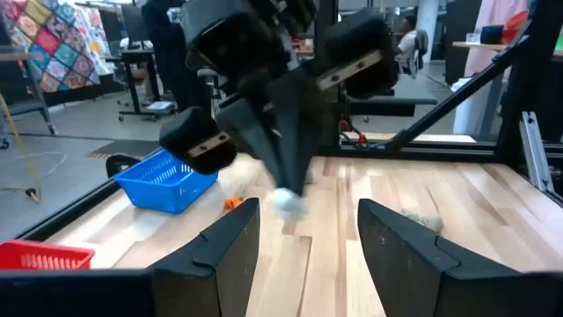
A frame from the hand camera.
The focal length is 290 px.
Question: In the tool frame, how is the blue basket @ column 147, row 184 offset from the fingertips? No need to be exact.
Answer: Left: 21 cm, down: 12 cm, forward: 28 cm.

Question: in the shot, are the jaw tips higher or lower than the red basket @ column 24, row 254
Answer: Higher.

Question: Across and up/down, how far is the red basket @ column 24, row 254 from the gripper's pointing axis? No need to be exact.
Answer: Left: 28 cm, down: 14 cm.

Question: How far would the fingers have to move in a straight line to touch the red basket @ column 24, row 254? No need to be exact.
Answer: About 35 cm.

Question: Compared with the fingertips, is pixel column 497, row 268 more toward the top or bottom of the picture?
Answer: Bottom.

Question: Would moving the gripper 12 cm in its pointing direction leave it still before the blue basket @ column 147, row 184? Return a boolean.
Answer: True

